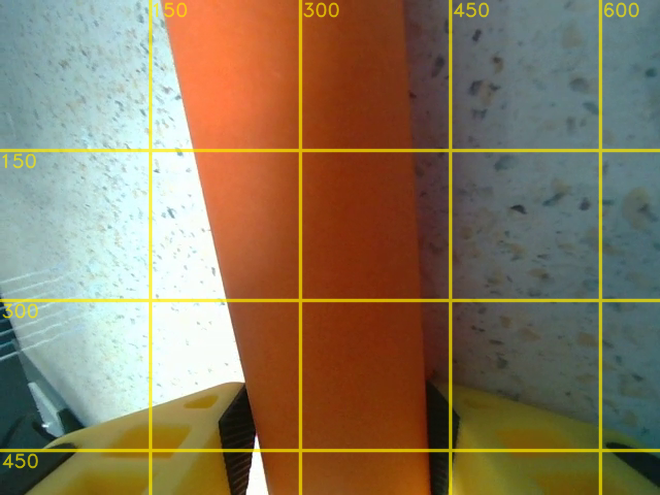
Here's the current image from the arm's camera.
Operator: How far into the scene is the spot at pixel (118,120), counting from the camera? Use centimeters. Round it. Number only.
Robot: 16
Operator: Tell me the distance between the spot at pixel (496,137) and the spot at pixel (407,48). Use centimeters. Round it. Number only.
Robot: 2
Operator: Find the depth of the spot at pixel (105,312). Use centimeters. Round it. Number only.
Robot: 25
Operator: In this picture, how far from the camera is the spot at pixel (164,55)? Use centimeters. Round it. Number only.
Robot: 12
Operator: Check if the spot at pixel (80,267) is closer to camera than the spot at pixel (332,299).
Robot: no
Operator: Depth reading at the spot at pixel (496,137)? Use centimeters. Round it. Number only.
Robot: 7
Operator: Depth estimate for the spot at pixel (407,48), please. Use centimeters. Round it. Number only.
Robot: 7
